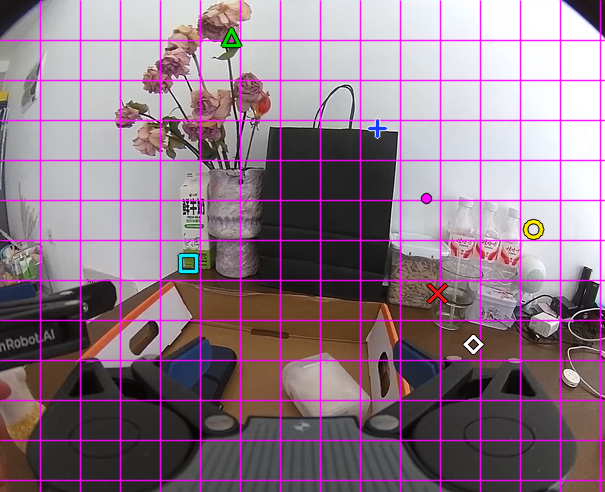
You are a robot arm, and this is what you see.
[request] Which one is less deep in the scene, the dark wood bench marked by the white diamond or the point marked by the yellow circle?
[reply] The dark wood bench marked by the white diamond is closer to the camera.
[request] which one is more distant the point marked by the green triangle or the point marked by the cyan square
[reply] The farther one is the point marked by the cyan square.
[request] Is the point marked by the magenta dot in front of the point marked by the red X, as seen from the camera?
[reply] no
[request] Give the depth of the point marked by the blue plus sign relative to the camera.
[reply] It's 52.4 cm away.
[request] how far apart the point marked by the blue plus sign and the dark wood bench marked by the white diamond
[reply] Looks like 46.2 cm.
